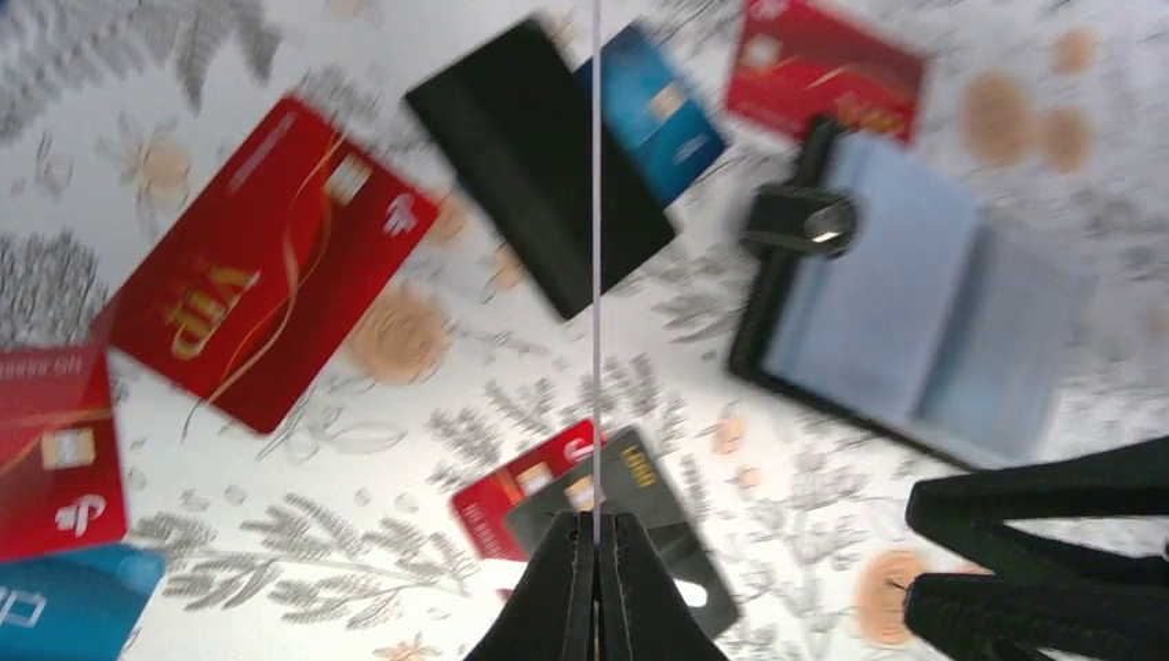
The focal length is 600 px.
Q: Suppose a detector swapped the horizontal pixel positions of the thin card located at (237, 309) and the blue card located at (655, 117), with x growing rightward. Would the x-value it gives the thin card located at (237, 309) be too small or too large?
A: too large
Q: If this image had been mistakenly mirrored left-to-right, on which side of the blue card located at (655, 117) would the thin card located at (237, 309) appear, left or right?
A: right
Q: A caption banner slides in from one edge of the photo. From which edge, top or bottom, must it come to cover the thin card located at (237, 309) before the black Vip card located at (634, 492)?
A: top
